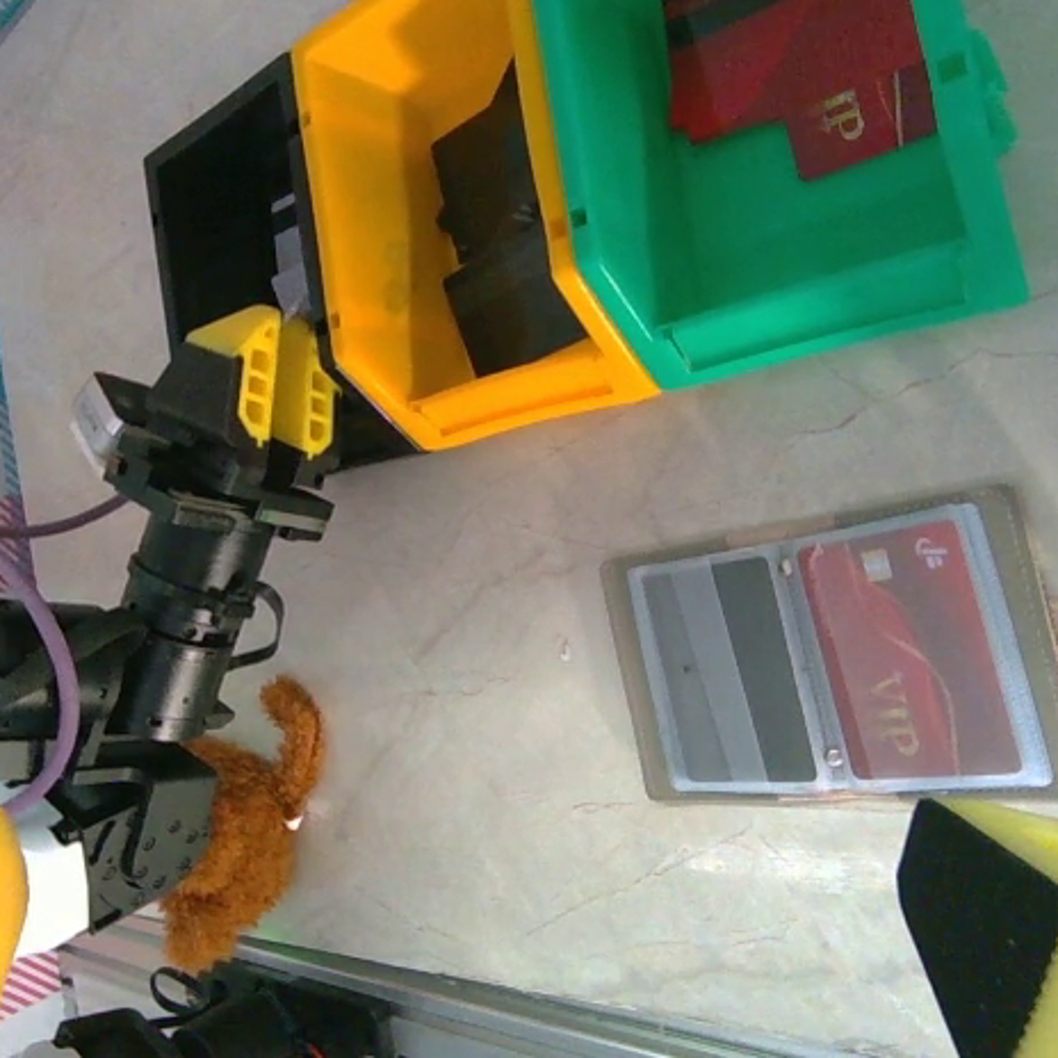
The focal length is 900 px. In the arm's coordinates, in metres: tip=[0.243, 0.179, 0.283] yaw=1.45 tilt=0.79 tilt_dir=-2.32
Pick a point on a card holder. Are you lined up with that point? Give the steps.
Card holder: at (792, 648)
Spot straight below the gripper: (965, 596)
Offset right in the image ~ -0.057 m
Offset up in the image ~ -0.023 m
Image right, in the arm's axes = (cos(yaw), sin(yaw)) = (cos(1.45), sin(1.45)) = (0.121, 0.993)
Image up, in the arm's axes = (-sin(yaw), cos(yaw)) = (-0.993, 0.121)
Move = offset right * image right + offset up * image up = -0.057 * (0.121, 0.993) + (-0.023) * (-0.993, 0.121) = (0.016, -0.059) m
Target = tip + move = (0.243, 0.179) + (0.016, -0.059) = (0.259, 0.120) m
Length of the move = sqrt(0.016**2 + (-0.059)**2) = 0.061 m
Lined up (within 0.02 m)? 0.061 >= 0.02, so no
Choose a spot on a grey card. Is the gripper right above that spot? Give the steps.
Grey card: at (728, 676)
Spot straight below the gripper: (965, 596)
Offset right in the image ~ -0.081 m
Offset up in the image ~ -0.036 m
Image right, in the arm's axes = (cos(yaw), sin(yaw)) = (cos(1.45), sin(1.45)) = (0.121, 0.993)
Image up, in the arm's axes = (-sin(yaw), cos(yaw)) = (-0.993, 0.121)
Move = offset right * image right + offset up * image up = -0.081 * (0.121, 0.993) + (-0.036) * (-0.993, 0.121) = (0.026, -0.085) m
Target = tip + move = (0.243, 0.179) + (0.026, -0.085) = (0.269, 0.094) m
Length of the move = sqrt(0.026**2 + (-0.085)**2) = 0.089 m
Lined up (within 0.02 m)? 0.089 >= 0.02, so no
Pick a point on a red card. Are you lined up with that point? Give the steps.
Red card: at (915, 660)
Spot straight below the gripper: (965, 596)
Offset right in the image ~ -0.015 m
Offset up in the image ~ -0.023 m
Image right, in the arm's axes = (cos(yaw), sin(yaw)) = (cos(1.45), sin(1.45)) = (0.121, 0.993)
Image up, in the arm's axes = (-sin(yaw), cos(yaw)) = (-0.993, 0.121)
Move = offset right * image right + offset up * image up = -0.015 * (0.121, 0.993) + (-0.023) * (-0.993, 0.121) = (0.021, -0.018) m
Target = tip + move = (0.243, 0.179) + (0.021, -0.018) = (0.264, 0.161) m
Length of the move = sqrt(0.021**2 + (-0.018)**2) = 0.028 m
Lined up (within 0.02 m)? 0.028 >= 0.02, so no
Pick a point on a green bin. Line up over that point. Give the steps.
Green bin: at (755, 306)
Spot straight below the gripper: (965, 596)
Offset right in the image ~ -0.054 m
Offset up in the image ~ 0.097 m
Image right, in the arm's axes = (cos(yaw), sin(yaw)) = (cos(1.45), sin(1.45)) = (0.121, 0.993)
Image up, in the arm's axes = (-sin(yaw), cos(yaw)) = (-0.993, 0.121)
Move = offset right * image right + offset up * image up = -0.054 * (0.121, 0.993) + 0.097 * (-0.993, 0.121) = (-0.103, -0.042) m
Target = tip + move = (0.243, 0.179) + (-0.103, -0.042) = (0.140, 0.137) m
Length of the move = sqrt((-0.103)**2 + (-0.042)**2) = 0.111 m
Already lined up (within 0.02 m)? 0.111 >= 0.02, so no
